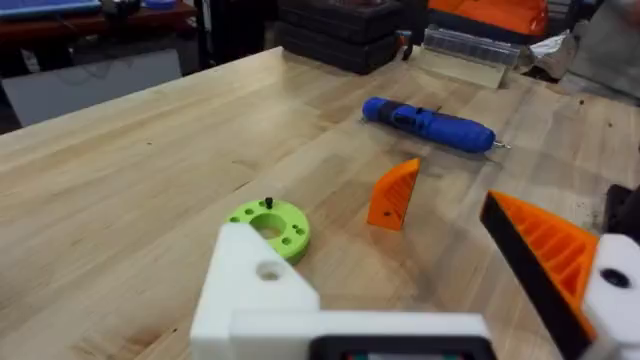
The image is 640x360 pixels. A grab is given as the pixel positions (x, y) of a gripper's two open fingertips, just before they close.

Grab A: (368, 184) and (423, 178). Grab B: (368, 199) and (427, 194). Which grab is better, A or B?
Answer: A

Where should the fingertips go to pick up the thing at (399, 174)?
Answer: [[371, 173], [425, 192]]

